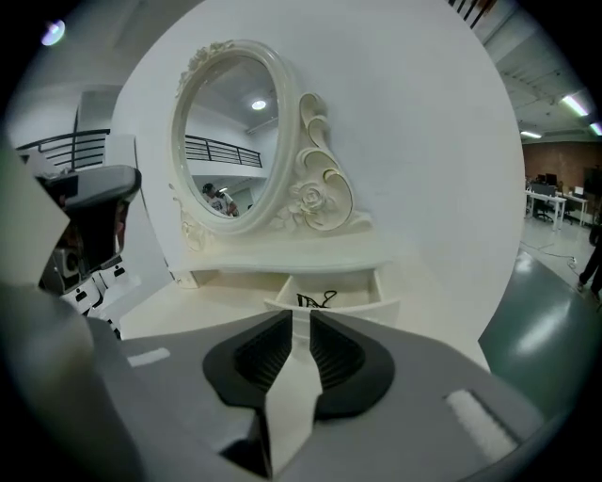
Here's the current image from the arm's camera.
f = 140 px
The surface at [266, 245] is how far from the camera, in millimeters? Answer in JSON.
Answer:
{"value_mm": 393}
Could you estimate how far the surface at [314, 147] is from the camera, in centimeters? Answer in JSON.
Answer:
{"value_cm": 26.3}
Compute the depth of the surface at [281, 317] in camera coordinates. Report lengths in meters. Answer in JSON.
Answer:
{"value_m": 0.098}
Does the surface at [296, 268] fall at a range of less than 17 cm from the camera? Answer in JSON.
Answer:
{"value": false}
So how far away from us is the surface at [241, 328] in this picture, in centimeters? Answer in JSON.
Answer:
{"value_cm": 7.2}
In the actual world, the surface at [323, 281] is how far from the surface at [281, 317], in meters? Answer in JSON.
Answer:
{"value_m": 0.150}
